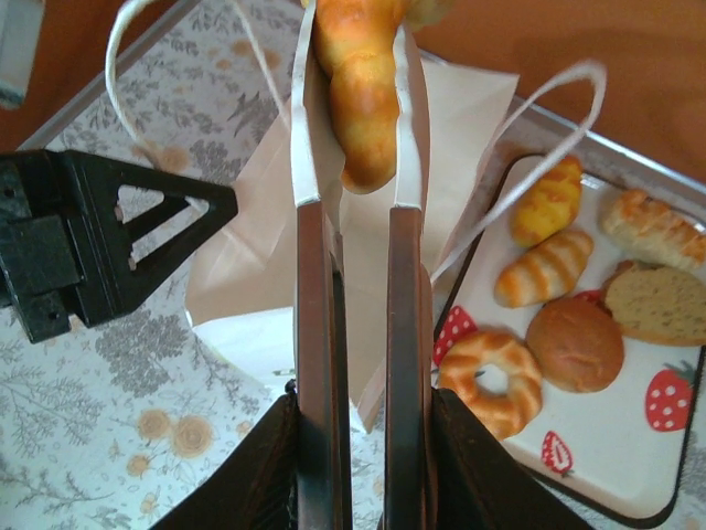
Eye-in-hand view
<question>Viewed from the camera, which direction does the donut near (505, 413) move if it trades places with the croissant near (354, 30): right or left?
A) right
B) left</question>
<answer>B) left</answer>
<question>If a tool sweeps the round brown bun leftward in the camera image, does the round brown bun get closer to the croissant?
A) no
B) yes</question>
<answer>B) yes</answer>
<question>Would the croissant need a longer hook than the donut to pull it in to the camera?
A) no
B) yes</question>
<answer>A) no</answer>
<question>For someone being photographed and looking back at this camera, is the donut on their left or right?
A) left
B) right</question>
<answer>A) left</answer>
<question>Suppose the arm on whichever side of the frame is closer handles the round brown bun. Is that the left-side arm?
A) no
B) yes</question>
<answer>A) no</answer>
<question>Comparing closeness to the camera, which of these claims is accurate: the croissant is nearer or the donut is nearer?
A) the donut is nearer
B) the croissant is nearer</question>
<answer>B) the croissant is nearer</answer>
